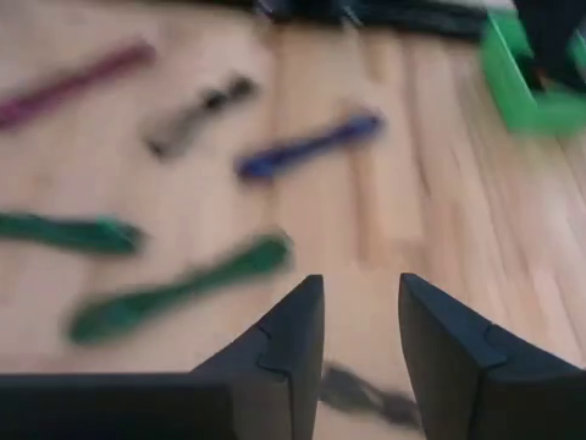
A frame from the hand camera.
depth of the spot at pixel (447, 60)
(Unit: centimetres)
49 centimetres
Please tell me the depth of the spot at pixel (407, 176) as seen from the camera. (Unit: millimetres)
386 millimetres
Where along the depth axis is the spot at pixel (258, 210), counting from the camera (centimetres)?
35 centimetres
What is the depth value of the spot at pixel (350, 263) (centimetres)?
33 centimetres
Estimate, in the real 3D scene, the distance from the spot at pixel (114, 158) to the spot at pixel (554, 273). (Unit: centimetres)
41 centimetres
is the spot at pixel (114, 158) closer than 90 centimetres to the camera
yes
